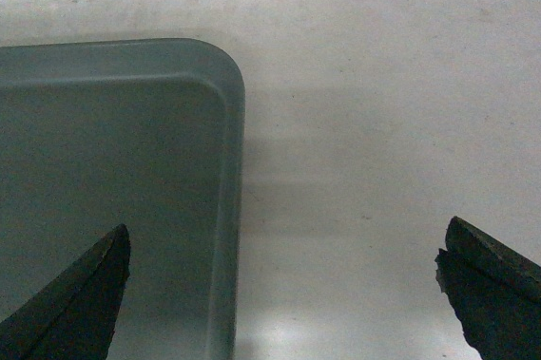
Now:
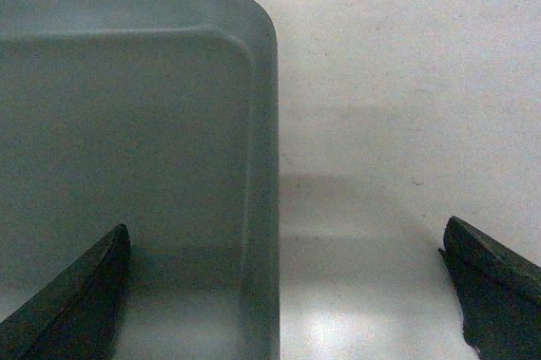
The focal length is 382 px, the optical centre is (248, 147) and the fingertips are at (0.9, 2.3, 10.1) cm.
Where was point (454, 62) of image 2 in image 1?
[408, 101]
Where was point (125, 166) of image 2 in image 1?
[114, 198]
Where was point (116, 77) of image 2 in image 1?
[105, 120]
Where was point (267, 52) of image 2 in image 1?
[237, 98]
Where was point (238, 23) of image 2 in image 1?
[212, 71]
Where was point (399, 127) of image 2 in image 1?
[357, 166]
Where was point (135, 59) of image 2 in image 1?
[121, 103]
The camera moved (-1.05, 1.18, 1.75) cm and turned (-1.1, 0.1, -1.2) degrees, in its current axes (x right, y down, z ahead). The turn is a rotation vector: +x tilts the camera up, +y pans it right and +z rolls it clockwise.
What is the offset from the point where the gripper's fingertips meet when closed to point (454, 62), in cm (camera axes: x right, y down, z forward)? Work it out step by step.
Same point in image 1: (408, 101)
Lens distortion: small
With the camera's turn undone = (408, 101) rotated by (1.1, -0.1, 1.2) degrees = (409, 97)
Disparity in x = 409 − 454 = -45 px
Pixels from centre = 409 − 248 = 161 px
Depth = (focal length × move right − pixels from centre × move ahead) ÷ disparity = (382 × (-1.05) − 161 × 1.75) ÷ (-45) = (-401.1 − 281.75) ÷ (-45) = -682.85 ÷ (-45) = 15.2 cm
Right of the camera = (x − centre x) × depth ÷ focal length = (454 − 248) × 15.2 ÷ 382 = 8.2 cm
Down from the camera = (y − centre y) × depth ÷ focal length = (62 − 147) × 15.2 ÷ 382 = -3.4 cm
From the fingertips = (right, down, depth) − fingertips = (8.2, -3.4, 15.2) − (0.9, 2.3, 10.1) = (7.3, -5.7, 5.1) cm
Between the fingers? no
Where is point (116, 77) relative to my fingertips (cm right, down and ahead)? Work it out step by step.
Same point in image 1: (105, 120)
Lens distortion: small
With the camera's turn undone = (105, 120) rotated by (1.1, -0.1, 1.2) degrees = (105, 110)
Disparity in y = 110 − 77 = 33 px
Pixels from centre = 110 − 147 = -37 px
Depth = (focal length × move down − pixels from centre × move ahead) ÷ disparity = (382 × 1.18 − (-37) × 1.75) ÷ 33 = (450.76 − (-64.75)) ÷ 33 = 515.51 ÷ 33 = 15.6 cm
Right of the camera = (x − centre x) × depth ÷ focal length = (116 − 248) × 15.6 ÷ 382 = -5.4 cm
Down from the camera = (y − centre y) × depth ÷ focal length = (77 − 147) × 15.6 ÷ 382 = -2.9 cm
From the fingertips = (right, down, depth) − fingertips = (-5.4, -2.9, 15.6) − (0.9, 2.3, 10.1) = (-6.3, -5.2, 5.5) cm
Between the fingers? no
